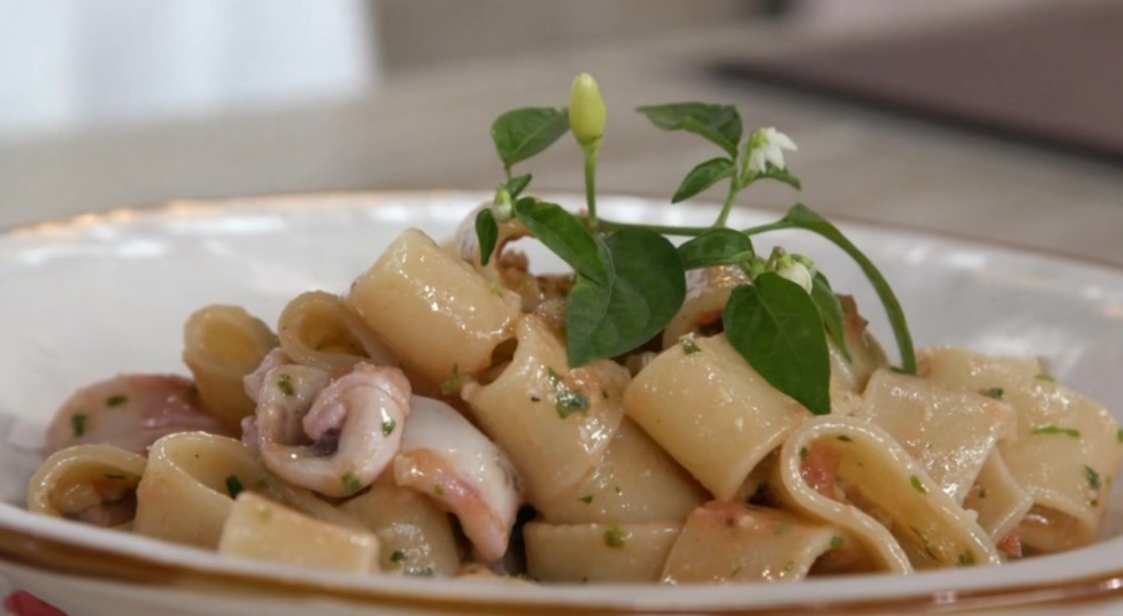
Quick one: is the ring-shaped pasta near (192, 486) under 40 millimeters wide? Yes
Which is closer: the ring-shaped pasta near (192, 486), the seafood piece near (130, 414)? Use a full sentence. Of the seafood piece near (130, 414) and the ring-shaped pasta near (192, 486), the one nearer the lens is the ring-shaped pasta.
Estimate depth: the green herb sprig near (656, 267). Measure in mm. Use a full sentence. The green herb sprig near (656, 267) sits 395 millimeters from the camera.
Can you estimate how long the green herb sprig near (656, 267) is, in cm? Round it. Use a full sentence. Lengthwise, the green herb sprig near (656, 267) comes in at around 9 centimeters.
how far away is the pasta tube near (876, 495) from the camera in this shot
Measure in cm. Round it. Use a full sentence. The pasta tube near (876, 495) lies at roughly 41 centimeters from the camera.
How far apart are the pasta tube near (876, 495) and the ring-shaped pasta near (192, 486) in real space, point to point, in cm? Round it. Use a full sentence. From the pasta tube near (876, 495) to the ring-shaped pasta near (192, 486) it is 13 centimeters.
